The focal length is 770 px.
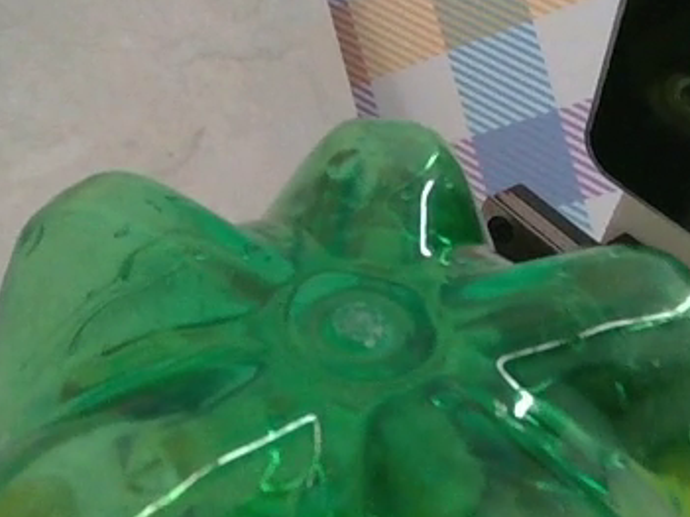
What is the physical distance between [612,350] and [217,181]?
471 millimetres

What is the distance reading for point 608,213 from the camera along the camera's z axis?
714 mm

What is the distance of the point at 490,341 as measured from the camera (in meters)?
0.067

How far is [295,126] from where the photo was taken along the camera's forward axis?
2.049 ft

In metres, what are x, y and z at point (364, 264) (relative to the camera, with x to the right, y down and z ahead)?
(0.002, 0.000, 0.073)

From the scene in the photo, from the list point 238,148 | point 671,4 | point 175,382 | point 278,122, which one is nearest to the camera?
point 175,382

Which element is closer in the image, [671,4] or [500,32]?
[671,4]

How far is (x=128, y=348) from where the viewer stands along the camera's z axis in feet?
0.212

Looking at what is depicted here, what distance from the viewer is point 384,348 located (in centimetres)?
6.5

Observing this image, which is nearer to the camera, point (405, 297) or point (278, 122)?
point (405, 297)

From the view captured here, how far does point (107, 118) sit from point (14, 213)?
9.3 cm

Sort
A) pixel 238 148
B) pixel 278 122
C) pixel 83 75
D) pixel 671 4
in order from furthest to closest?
pixel 278 122
pixel 238 148
pixel 83 75
pixel 671 4

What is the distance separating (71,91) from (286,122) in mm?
218

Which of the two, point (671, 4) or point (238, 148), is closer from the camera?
point (671, 4)

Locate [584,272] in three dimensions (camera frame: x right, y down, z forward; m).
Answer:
(0.022, 0.001, 0.072)

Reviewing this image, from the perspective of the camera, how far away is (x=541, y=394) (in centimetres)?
6.5

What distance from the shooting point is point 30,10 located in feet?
1.343

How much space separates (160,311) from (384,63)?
2.485 feet

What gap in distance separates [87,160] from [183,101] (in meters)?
0.106

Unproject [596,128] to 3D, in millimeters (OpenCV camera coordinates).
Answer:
(36, -19, 111)

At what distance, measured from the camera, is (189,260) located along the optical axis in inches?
2.82

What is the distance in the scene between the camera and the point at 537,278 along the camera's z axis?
0.072 metres

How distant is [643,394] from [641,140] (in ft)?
0.170
